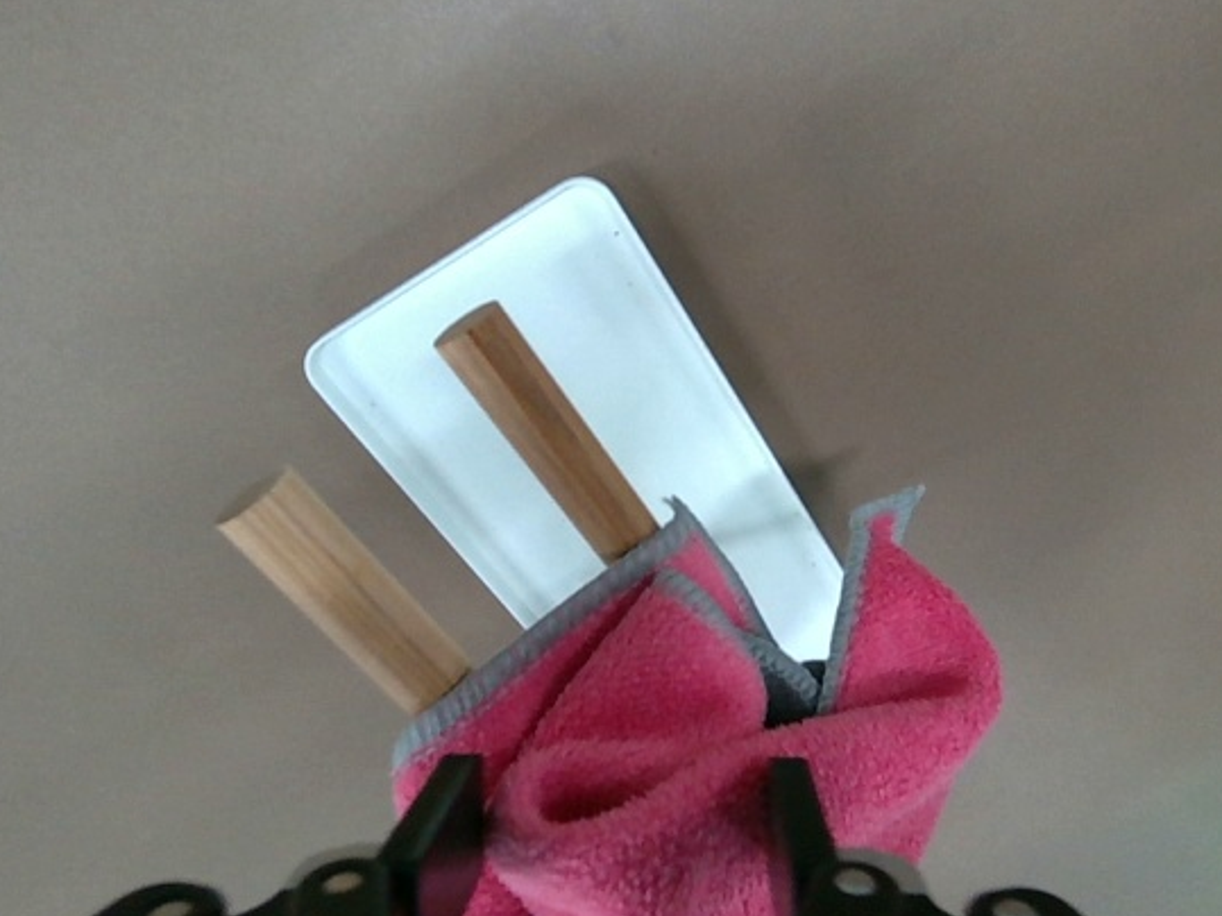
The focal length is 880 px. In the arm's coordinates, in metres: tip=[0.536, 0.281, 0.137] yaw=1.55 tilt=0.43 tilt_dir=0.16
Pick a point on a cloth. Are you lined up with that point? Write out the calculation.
Cloth: at (699, 778)
Where the gripper would land: (625, 799)
Offset right in the picture ≈ 0.014 m
Offset up in the picture ≈ 0.007 m
Picture right, in the arm's axes = (cos(yaw), sin(yaw)) = (cos(1.55), sin(1.55)) = (0.021, 1.000)
Picture up, in the arm's axes = (-sin(yaw), cos(yaw)) = (-1.000, 0.021)
Move = offset right * picture right + offset up * picture up = 0.014 * (0.021, 1.000) + 0.007 * (-1.000, 0.021) = (-0.007, 0.014) m
New position = tip + move = (0.536, 0.281) + (-0.007, 0.014) = (0.529, 0.295) m
Length of the move = sqrt((-0.007)^2 + 0.014^2) = 0.016 m
Lined up (within 0.02 m)? 0.016 < 0.02, so yes
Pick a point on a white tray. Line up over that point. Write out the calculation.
White tray: at (604, 345)
Where the gripper would land: (625, 799)
Offset right in the picture ≈ 0.000 m
Offset up in the picture ≈ 0.036 m
Picture right, in the arm's axes = (cos(yaw), sin(yaw)) = (cos(1.55), sin(1.55)) = (0.021, 1.000)
Picture up, in the arm's axes = (-sin(yaw), cos(yaw)) = (-1.000, 0.021)
Move = offset right * picture right + offset up * picture up = 0.000 * (0.021, 1.000) + 0.036 * (-1.000, 0.021) = (-0.036, 0.001) m
New position = tip + move = (0.536, 0.281) + (-0.036, 0.001) = (0.500, 0.282) m
Length of the move = sqrt((-0.036)^2 + 0.001^2) = 0.036 m
Lined up before the move (within 0.02 m)? 0.036 >= 0.02, so no
